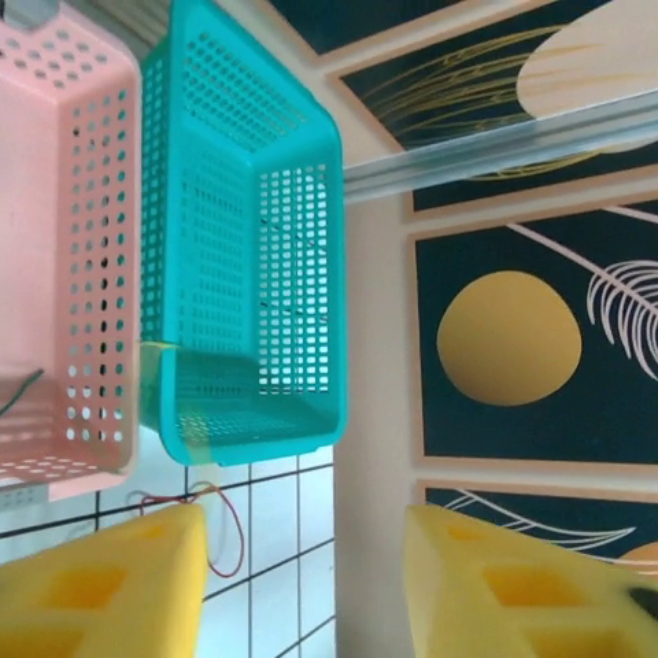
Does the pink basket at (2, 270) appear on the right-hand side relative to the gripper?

No.

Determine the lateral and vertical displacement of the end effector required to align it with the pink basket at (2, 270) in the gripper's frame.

Left: 8.0 inches and down: 2.1 inches.

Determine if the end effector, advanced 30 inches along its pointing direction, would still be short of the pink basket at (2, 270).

No.

